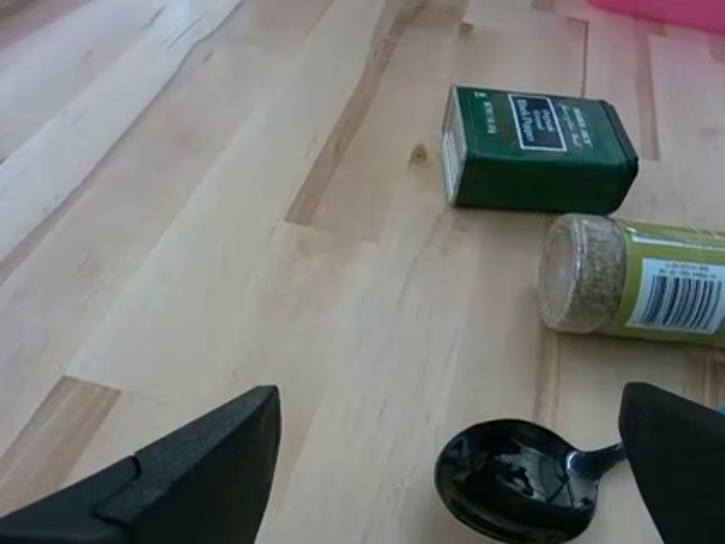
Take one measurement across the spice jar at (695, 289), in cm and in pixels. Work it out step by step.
True size ≈ 4.0 cm
Edges: (690, 340), (701, 231)
Size in pixels = √((701 - 690)² + (340 - 231)²) = 110 px
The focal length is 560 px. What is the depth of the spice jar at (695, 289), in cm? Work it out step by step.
Distance = focal length · true size / size in pixels = 560 · 4.0 / 110 = 20.4 cm
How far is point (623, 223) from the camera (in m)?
0.200
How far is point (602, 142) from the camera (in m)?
0.251
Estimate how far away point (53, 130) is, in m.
0.266
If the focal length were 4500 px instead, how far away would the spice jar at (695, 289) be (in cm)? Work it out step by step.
Distance = focal length · true size / size in pixels = 4500 · 4.0 / 110 = 163.6 cm
